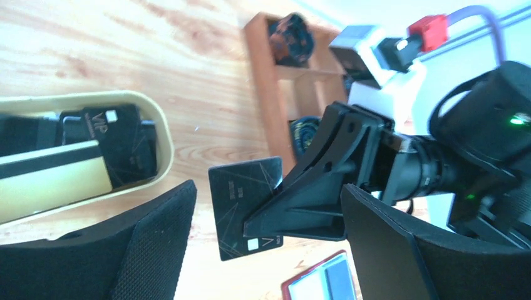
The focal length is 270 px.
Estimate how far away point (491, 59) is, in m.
0.699
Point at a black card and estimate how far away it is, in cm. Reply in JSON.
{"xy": [113, 122], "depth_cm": 28.3}
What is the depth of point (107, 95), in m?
0.273
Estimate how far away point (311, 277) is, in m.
0.431
